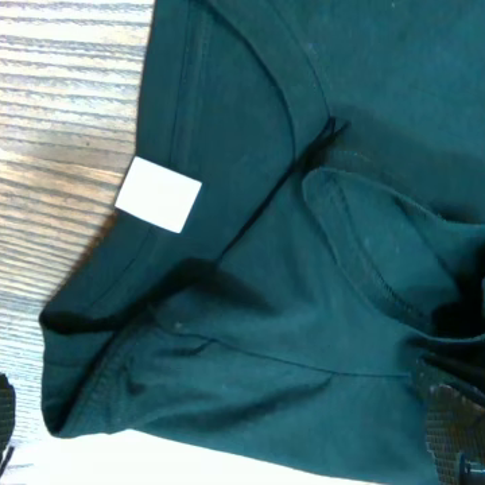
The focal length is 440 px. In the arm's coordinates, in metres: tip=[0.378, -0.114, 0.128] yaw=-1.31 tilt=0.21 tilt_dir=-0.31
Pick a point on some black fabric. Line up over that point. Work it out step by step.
Black fabric: at (447, 236)
Spot straight below the gripper: (192, 235)
Gap right in the picture: about 0.138 m
Gap up in the picture: about -0.002 m
Picture right, in the arm's axes = (cos(yaw), sin(yaw)) = (cos(-1.31), sin(-1.31)) = (0.258, -0.966)
Picture up, in the arm's axes = (-sin(yaw), cos(yaw)) = (0.966, 0.258)
Move = gap right * picture right + gap up * picture up = 0.138 * (0.258, -0.966) + (-0.002) * (0.966, 0.258) = (0.034, -0.134) m
New position = tip + move = (0.378, -0.114) + (0.034, -0.134) = (0.412, -0.248) m
Distance to move = sqrt(0.034^2 + (-0.134)^2) = 0.138 m
Lined up already (within 0.02 m)? 0.138 >= 0.02, so no
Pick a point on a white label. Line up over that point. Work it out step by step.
White label: at (158, 194)
Spot straight below the gripper: (192, 235)
Gap right in the picture: about -0.017 m
Gap up in the picture: about 0.022 m
Picture right, in the arm's axes = (cos(yaw), sin(yaw)) = (cos(-1.31), sin(-1.31)) = (0.258, -0.966)
Picture up, in the arm's axes = (-sin(yaw), cos(yaw)) = (0.966, 0.258)
Move = gap right * picture right + gap up * picture up = -0.017 * (0.258, -0.966) + 0.022 * (0.966, 0.258) = (0.017, 0.022) m
New position = tip + move = (0.378, -0.114) + (0.017, 0.022) = (0.395, -0.092) m
Distance to move = sqrt(0.017^2 + 0.022^2) = 0.028 m
Lined up already (within 0.02 m)? 0.028 >= 0.02, so no
